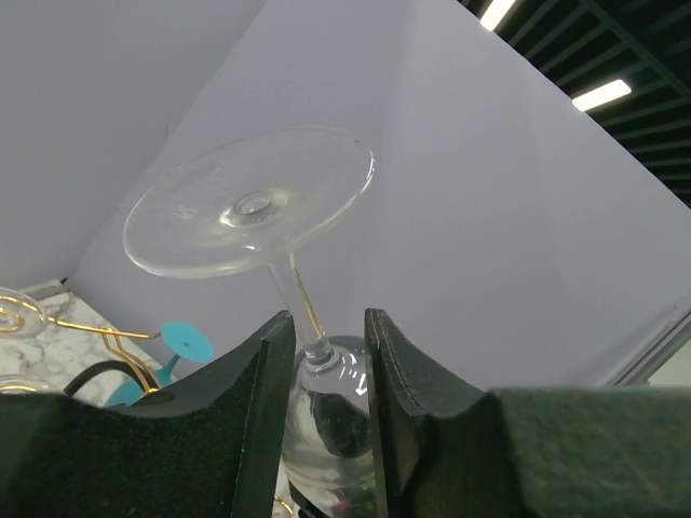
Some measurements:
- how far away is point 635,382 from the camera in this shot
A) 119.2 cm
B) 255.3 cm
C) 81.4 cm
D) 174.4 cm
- C)
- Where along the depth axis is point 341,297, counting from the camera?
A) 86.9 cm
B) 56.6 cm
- A)
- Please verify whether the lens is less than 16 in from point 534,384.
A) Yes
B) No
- B)
